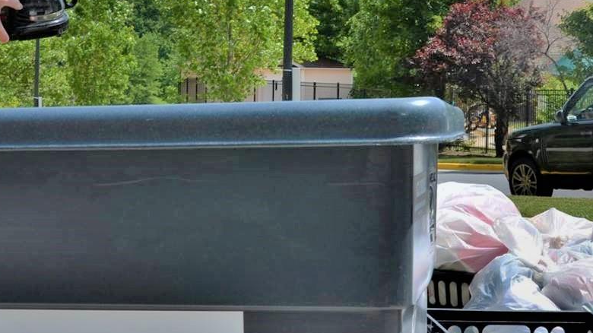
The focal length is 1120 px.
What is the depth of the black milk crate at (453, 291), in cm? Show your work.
Edges: (427, 289), (469, 288)
Physical size ≈ 18.4 cm
Size in pixels = sqrt((469 - 427)^2 + (289 - 288)^2) = 42 px
Depth = focal length * physical size / size in pixels = 1120 * 18.4 / 42 = 490.7 cm
